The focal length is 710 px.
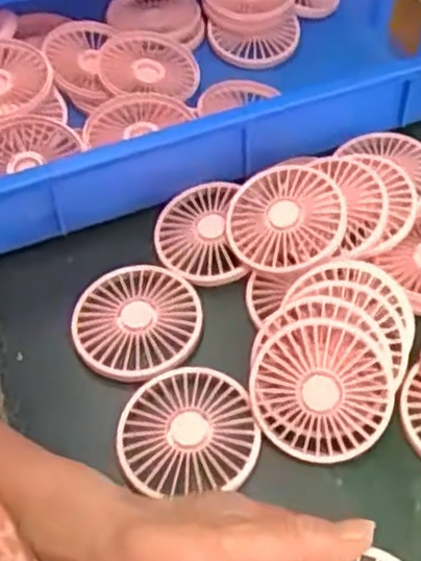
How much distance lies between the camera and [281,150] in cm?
56.8

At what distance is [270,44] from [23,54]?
0.718 feet

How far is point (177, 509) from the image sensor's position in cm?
33.5

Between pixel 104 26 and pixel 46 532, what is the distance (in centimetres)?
45.7

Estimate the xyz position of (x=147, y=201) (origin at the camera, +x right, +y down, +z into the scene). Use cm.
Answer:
(-4.8, -6.2, 55.7)

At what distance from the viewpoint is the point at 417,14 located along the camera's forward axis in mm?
620

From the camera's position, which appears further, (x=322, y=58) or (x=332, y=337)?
(x=322, y=58)

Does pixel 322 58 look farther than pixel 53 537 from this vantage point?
Yes

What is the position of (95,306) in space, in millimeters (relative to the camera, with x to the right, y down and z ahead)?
(-79, 17, 513)

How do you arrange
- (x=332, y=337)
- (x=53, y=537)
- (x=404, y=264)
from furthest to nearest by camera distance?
(x=404, y=264) > (x=332, y=337) > (x=53, y=537)

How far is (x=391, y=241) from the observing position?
510mm

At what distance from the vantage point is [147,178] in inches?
21.00

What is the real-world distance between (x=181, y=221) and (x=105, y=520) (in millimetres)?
257

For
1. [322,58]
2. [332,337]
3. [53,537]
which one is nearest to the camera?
[53,537]

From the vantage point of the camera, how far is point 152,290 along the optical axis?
0.524 meters

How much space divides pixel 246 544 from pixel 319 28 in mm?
586

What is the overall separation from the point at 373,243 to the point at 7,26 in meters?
0.380

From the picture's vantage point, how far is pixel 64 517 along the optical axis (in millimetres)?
343

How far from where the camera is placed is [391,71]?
537 millimetres

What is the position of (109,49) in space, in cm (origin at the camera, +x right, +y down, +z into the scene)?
(-8.9, -20.5, 63.0)

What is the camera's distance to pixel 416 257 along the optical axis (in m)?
0.517

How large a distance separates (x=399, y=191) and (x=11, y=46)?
33.9 centimetres

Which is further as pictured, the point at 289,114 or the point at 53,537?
the point at 289,114
